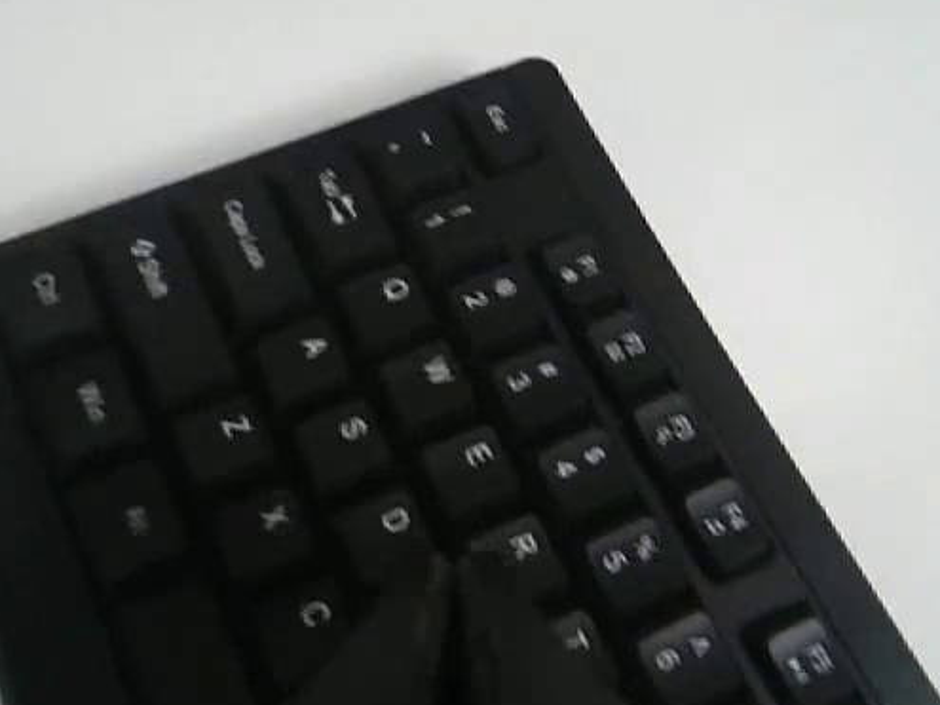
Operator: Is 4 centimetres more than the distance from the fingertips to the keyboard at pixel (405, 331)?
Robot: no
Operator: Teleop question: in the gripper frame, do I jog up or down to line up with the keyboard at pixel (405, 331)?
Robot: up
